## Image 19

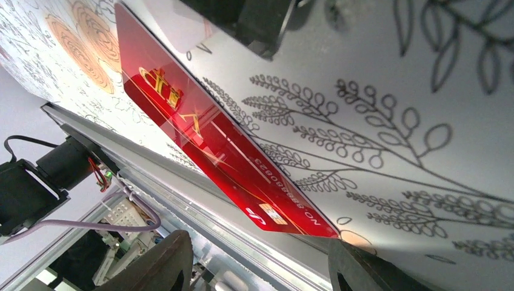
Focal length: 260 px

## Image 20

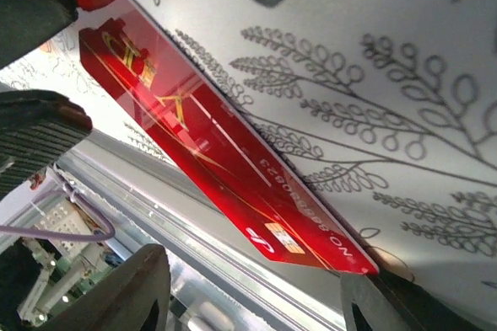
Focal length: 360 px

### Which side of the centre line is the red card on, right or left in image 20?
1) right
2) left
2) left

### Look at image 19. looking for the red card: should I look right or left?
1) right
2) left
2) left

